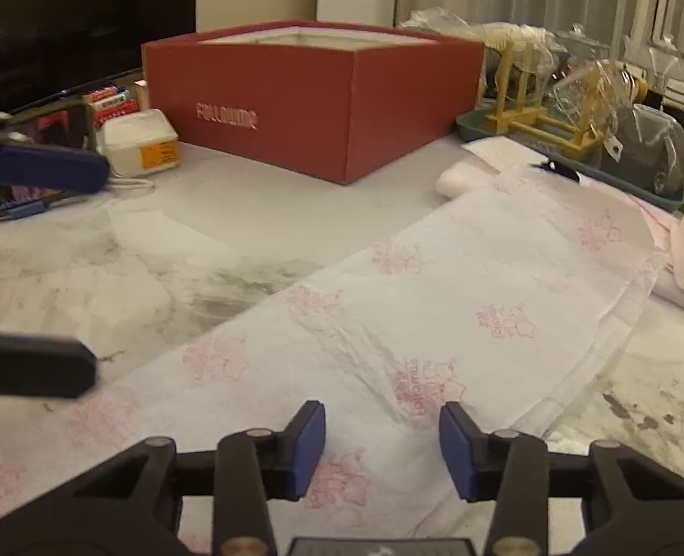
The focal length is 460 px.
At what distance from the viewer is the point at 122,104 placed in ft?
4.913

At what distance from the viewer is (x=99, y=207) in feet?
1.088

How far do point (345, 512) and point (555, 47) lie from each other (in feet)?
2.434

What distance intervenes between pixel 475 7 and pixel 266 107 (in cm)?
215.9

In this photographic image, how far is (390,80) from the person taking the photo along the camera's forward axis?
33.9 cm

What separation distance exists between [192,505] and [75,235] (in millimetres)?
246

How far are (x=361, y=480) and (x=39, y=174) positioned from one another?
180 millimetres

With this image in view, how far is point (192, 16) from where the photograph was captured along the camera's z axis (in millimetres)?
1613

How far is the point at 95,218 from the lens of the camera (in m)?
0.316

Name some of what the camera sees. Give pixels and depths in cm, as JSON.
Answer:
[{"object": "white shopping bag", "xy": [427, 315], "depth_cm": 21.1}, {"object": "marble tabletop", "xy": [143, 235], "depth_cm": 29.3}, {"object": "red box", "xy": [310, 99], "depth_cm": 33.0}]

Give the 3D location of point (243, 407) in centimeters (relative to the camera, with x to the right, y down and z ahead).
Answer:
(-3.9, 4.9, 17.0)

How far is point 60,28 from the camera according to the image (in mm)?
1213

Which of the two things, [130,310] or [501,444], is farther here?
[130,310]

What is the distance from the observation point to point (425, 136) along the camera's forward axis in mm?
431

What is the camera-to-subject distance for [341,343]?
0.197 metres

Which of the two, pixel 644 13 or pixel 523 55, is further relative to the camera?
pixel 644 13

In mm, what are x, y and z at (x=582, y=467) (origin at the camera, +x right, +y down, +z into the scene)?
(50, 39, 81)

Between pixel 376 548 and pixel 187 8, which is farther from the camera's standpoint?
pixel 187 8
